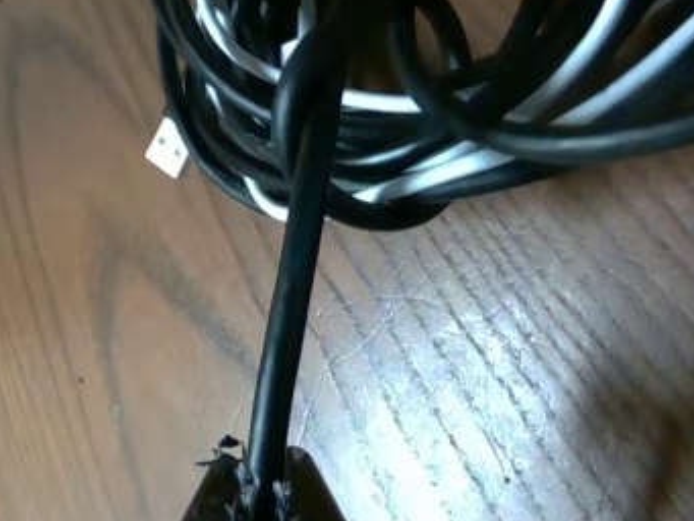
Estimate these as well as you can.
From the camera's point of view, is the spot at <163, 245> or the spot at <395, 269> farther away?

The spot at <163, 245>

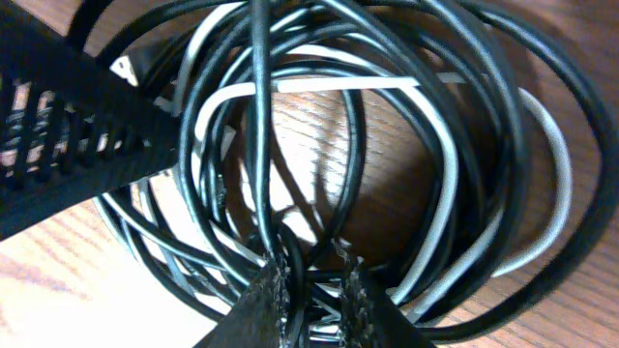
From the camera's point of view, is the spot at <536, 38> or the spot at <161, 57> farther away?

The spot at <161, 57>

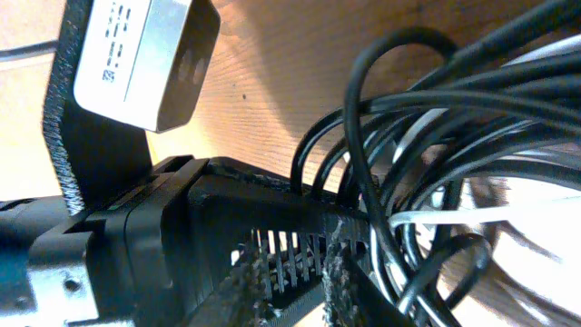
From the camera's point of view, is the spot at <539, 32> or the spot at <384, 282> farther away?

The spot at <384, 282>

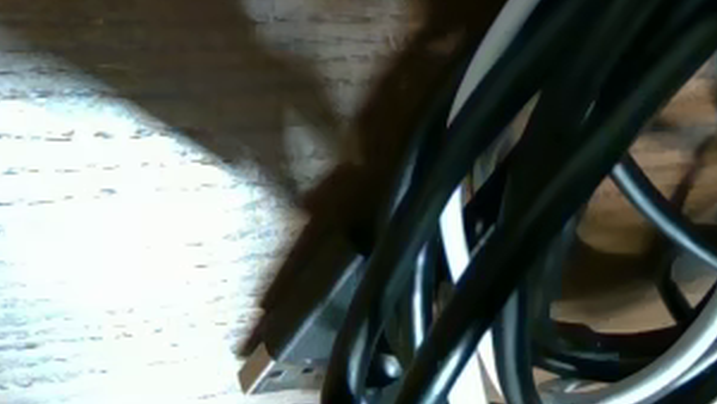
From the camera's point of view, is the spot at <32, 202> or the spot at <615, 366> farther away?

The spot at <615, 366>

